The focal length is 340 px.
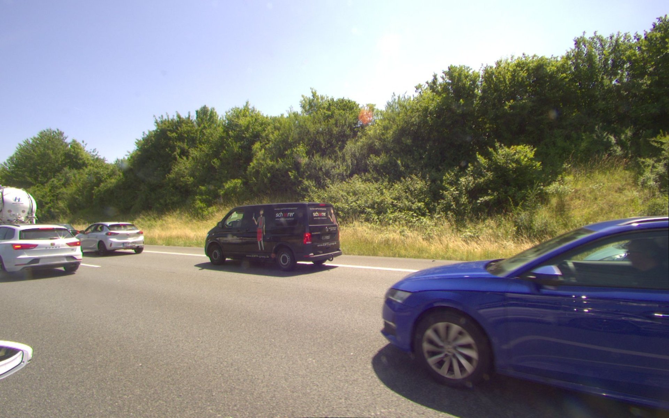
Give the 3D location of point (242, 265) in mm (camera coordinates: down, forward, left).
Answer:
(1568, 11080, 2994)

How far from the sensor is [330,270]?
9.89 meters

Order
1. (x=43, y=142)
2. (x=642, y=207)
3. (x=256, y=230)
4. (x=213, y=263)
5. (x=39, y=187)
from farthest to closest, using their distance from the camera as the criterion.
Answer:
(x=43, y=142) > (x=39, y=187) > (x=642, y=207) > (x=213, y=263) > (x=256, y=230)

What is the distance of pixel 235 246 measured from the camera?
1085cm

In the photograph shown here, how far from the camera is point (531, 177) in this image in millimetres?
16541

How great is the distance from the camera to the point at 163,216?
104 feet

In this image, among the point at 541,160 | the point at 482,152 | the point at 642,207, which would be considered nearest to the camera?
the point at 642,207

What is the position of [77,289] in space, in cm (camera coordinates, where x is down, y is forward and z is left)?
(155, 739, 557)

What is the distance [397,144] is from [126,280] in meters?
19.0

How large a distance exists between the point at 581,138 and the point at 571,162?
2.02 m

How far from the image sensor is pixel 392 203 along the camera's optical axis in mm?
19809

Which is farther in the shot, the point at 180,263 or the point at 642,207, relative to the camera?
the point at 642,207

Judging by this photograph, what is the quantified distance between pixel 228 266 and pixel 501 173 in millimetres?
13803

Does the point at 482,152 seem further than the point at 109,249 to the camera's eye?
Yes

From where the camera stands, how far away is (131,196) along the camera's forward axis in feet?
123

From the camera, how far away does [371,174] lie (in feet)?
76.9

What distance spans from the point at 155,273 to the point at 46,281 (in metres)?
2.39

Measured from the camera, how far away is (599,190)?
15869mm

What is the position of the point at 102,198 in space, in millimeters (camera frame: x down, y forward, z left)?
(-1811, 39018, 26521)

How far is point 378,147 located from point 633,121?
14990mm

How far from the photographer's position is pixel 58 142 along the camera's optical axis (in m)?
54.3

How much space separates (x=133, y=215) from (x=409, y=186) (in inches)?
1156

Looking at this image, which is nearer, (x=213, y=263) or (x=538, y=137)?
(x=213, y=263)
